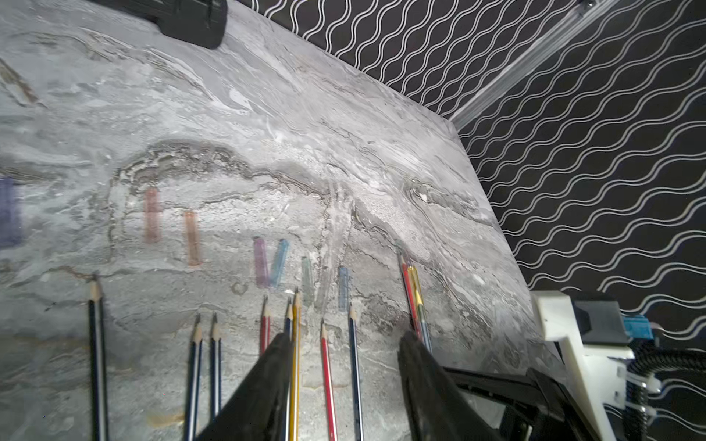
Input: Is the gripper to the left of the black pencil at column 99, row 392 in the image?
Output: No.
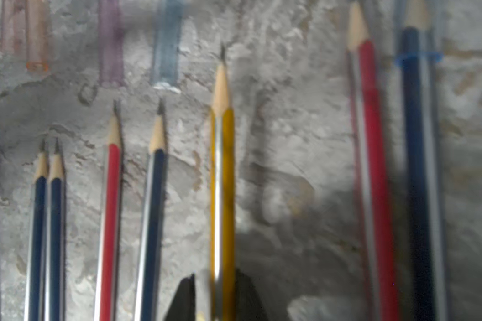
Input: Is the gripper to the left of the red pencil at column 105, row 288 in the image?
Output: No.
